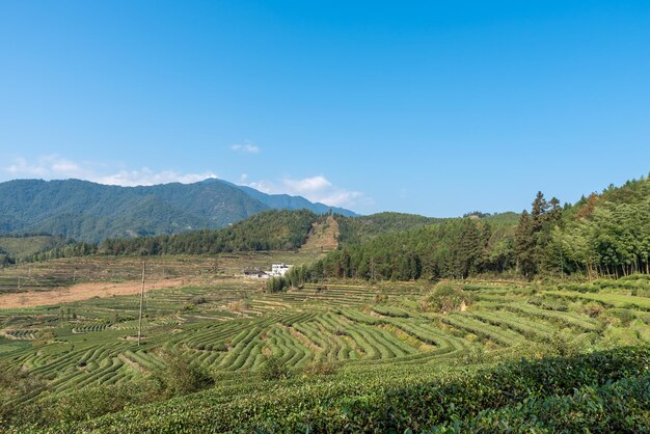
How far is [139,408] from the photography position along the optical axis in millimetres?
16172

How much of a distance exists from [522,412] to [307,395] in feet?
25.0

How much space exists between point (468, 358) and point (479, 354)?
2.69ft

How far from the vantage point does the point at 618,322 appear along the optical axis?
36.6 meters

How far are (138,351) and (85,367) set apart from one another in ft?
24.4

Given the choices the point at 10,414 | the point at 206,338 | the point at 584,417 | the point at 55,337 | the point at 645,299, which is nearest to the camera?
the point at 584,417

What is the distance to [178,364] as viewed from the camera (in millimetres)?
25391

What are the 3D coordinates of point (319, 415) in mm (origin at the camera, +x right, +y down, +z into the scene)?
(-136, 4718, 8844)

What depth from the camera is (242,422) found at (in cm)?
1045

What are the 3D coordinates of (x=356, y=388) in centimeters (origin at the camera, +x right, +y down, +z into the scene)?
(114, 619, 1341)

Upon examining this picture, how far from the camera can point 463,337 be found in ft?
155

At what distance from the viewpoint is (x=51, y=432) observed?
12227mm

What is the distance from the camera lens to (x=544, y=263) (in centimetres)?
7581

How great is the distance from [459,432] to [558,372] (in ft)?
25.6

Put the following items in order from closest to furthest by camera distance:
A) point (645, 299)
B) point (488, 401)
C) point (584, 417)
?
point (584, 417) < point (488, 401) < point (645, 299)

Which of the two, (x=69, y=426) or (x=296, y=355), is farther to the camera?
(x=296, y=355)

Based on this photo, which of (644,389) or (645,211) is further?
(645,211)

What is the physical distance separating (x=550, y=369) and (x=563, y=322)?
35.4m

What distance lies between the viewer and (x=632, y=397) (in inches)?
318

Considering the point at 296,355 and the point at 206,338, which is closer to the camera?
the point at 296,355

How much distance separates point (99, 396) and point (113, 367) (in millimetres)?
39011

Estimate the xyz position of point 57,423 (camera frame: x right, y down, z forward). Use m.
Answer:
(-13.13, 10.12, 18.30)

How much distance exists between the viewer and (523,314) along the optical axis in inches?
1912
